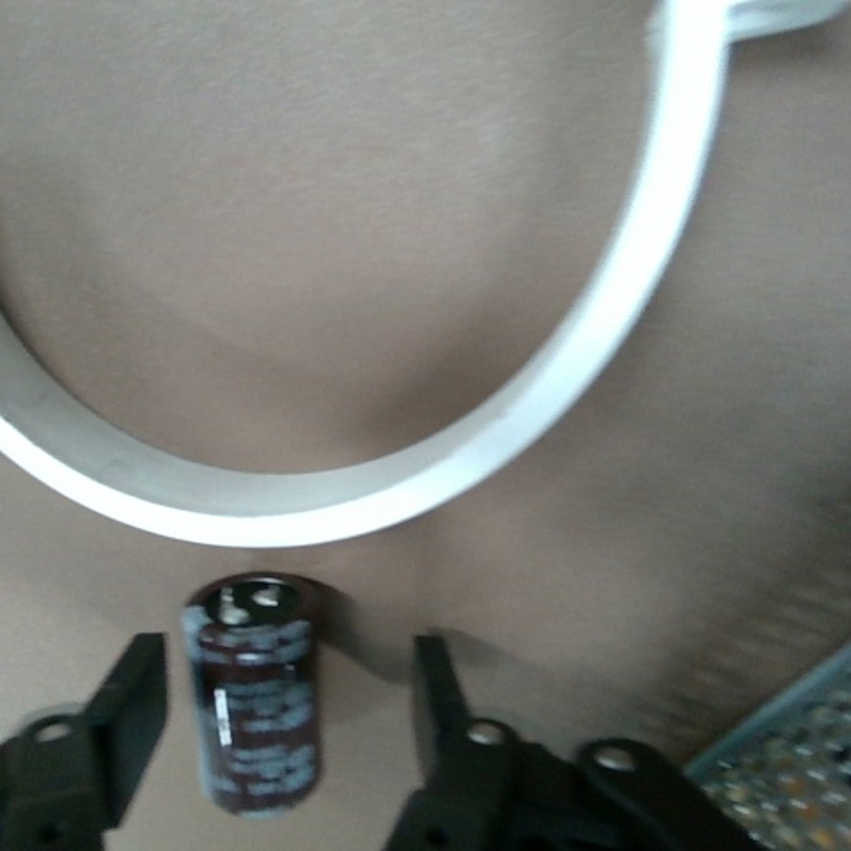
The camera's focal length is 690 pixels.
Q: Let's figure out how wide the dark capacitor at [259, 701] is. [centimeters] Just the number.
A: 3
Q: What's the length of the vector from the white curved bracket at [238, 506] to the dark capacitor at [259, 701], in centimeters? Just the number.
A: 4
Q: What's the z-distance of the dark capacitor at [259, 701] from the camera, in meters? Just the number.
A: 0.14
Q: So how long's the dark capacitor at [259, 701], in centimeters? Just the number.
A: 5
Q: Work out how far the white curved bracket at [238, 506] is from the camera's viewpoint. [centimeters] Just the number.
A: 14
